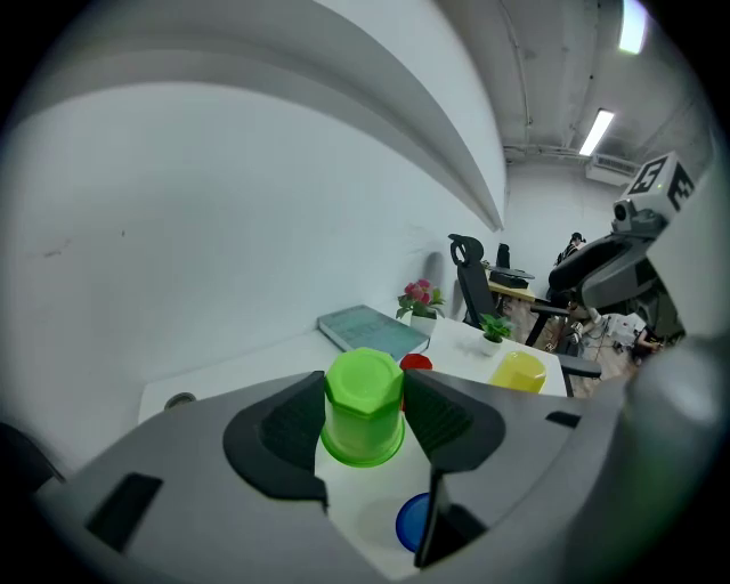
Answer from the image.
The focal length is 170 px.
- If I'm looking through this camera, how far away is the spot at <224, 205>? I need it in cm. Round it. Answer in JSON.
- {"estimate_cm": 24}
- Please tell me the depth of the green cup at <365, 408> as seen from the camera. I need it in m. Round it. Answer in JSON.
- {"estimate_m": 0.08}
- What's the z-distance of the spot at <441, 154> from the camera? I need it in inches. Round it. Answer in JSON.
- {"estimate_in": 28}
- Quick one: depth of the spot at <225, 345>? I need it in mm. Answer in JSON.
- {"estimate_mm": 299}
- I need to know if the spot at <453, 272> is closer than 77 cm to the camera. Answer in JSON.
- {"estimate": false}
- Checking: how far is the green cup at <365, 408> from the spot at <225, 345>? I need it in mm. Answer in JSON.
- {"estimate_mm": 375}
